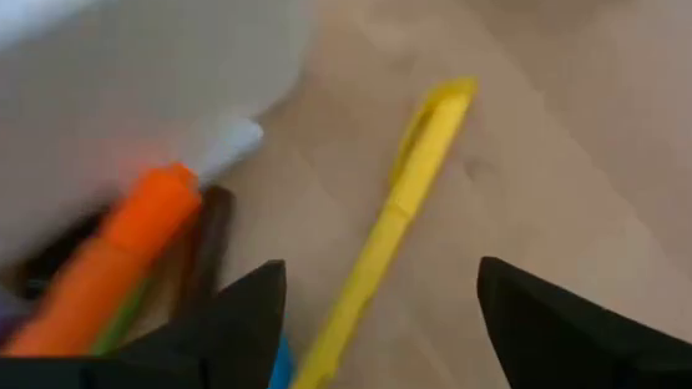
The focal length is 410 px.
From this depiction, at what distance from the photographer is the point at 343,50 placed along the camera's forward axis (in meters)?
0.165

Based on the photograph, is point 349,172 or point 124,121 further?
point 349,172

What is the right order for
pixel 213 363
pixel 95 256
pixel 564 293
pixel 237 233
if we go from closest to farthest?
pixel 213 363 < pixel 564 293 < pixel 95 256 < pixel 237 233

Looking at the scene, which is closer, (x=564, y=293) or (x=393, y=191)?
(x=564, y=293)

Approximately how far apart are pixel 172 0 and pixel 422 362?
12.2 cm

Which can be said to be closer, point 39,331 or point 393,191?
point 39,331

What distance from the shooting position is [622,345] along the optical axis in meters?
0.061

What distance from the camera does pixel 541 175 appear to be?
0.155 meters

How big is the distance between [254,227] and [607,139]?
0.466 feet

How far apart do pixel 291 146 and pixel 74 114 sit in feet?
0.246

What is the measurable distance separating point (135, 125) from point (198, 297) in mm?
58

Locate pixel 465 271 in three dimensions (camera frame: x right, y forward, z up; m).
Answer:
(0.042, 0.142, -0.027)

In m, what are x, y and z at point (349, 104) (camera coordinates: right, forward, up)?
(0.001, 0.158, 0.035)

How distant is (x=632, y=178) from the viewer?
0.157 metres

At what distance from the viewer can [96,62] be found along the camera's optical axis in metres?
0.080

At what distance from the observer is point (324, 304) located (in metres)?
0.134

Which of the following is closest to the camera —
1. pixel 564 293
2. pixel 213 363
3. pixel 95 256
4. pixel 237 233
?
pixel 213 363

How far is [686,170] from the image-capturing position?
160 millimetres

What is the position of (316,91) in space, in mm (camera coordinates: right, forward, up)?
(-12, 158, 40)

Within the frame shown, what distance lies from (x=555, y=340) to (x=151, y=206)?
10.4 cm

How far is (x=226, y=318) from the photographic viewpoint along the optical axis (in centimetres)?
7.0

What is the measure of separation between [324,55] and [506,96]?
0.075 metres

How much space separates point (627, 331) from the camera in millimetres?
66
